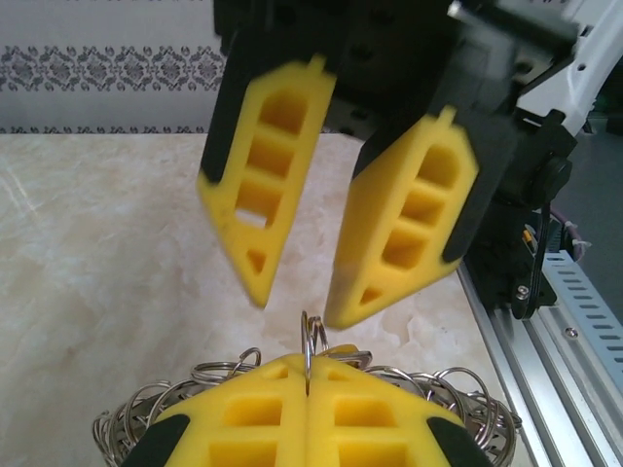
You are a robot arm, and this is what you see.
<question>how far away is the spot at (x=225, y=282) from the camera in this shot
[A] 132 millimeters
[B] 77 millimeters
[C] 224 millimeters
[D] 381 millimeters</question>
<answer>[D]</answer>
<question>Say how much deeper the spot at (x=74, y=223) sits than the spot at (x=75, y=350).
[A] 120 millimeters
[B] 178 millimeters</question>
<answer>[A]</answer>
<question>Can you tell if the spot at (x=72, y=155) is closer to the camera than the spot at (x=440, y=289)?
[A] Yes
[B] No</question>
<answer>[B]</answer>
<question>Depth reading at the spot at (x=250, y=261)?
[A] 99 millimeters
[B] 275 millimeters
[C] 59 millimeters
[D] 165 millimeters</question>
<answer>[A]</answer>
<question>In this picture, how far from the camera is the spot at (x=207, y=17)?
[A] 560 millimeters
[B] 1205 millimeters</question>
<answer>[A]</answer>
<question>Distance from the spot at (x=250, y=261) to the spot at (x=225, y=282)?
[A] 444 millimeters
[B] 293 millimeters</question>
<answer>[B]</answer>
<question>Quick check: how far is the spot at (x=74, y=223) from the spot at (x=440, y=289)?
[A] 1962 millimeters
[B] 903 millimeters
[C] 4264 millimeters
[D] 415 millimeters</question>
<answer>[D]</answer>
